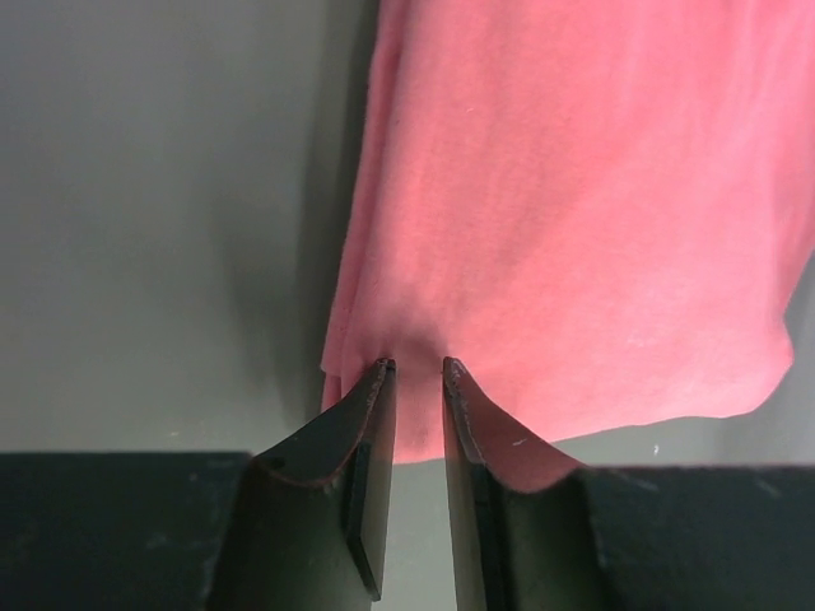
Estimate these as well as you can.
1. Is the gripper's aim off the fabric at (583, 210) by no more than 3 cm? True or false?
False
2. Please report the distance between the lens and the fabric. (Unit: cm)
16.9
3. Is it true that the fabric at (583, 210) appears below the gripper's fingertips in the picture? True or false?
False
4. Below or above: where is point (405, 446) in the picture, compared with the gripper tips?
Below
